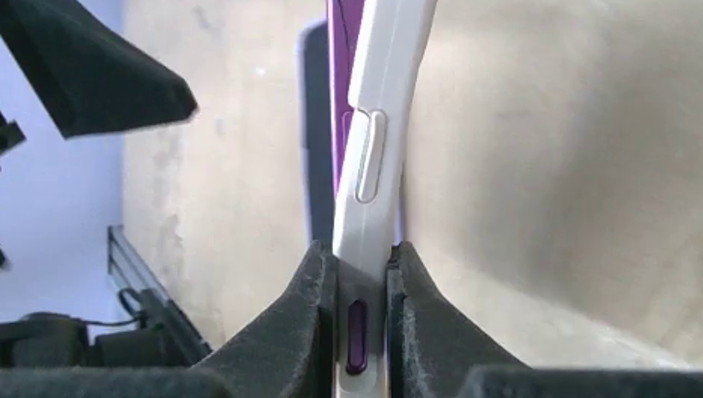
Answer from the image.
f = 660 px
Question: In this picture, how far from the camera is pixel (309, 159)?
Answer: 33.9 cm

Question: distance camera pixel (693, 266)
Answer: 17.4 cm

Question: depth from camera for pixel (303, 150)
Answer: 36.3 cm

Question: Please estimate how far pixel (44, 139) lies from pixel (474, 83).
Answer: 66.6 cm

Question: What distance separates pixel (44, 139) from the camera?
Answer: 77.2 cm

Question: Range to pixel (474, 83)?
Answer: 24.5 cm

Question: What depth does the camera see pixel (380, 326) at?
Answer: 9.4 cm

